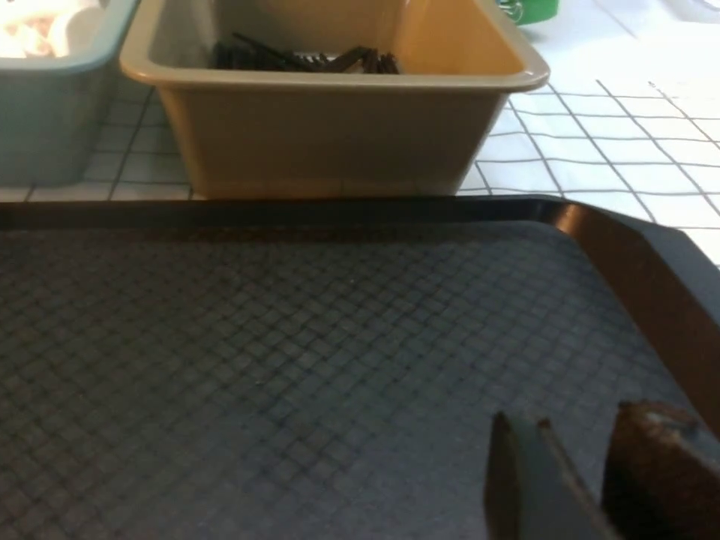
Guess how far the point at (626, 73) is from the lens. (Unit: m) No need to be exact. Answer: 0.68 metres
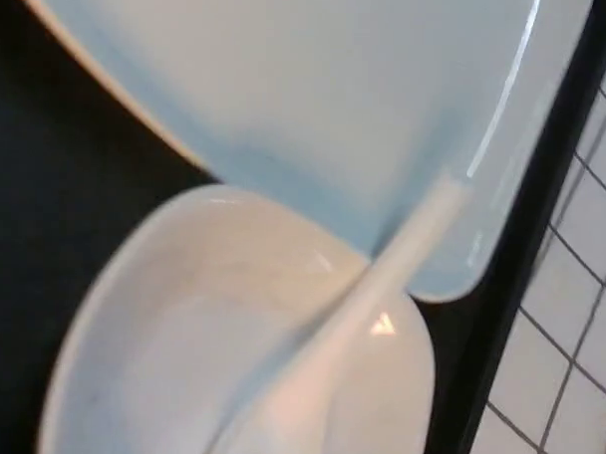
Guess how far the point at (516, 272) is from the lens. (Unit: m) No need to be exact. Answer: 0.38 metres
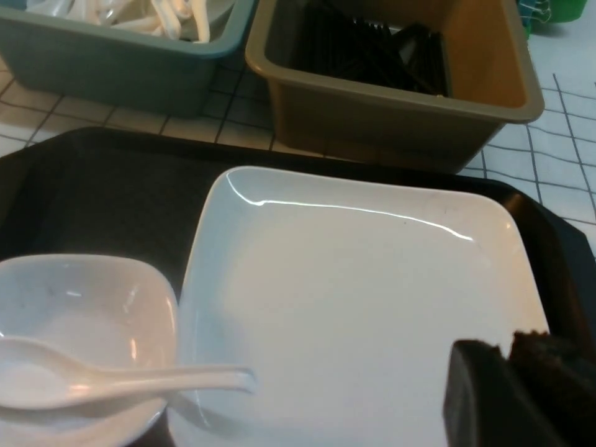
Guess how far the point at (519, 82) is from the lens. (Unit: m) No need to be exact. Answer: 0.47 metres
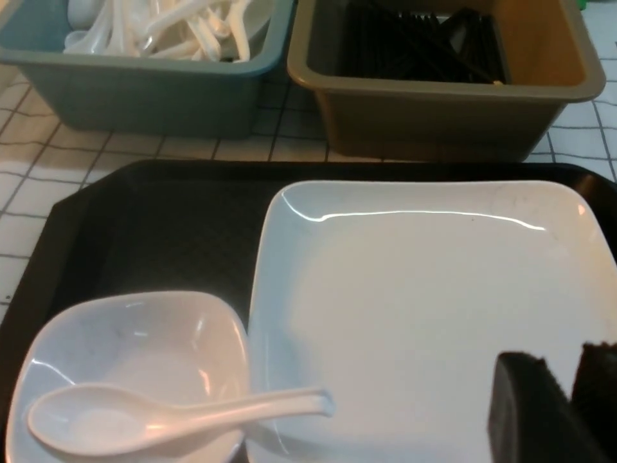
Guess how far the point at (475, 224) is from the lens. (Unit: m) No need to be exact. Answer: 0.45 metres
